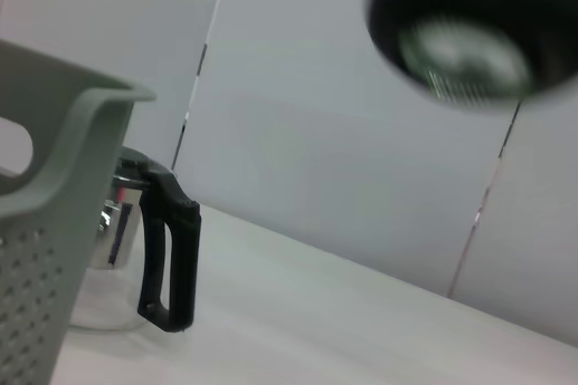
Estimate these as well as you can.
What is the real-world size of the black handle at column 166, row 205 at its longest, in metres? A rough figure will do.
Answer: 0.11 m
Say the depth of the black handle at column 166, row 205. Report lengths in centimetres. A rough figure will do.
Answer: 46 cm
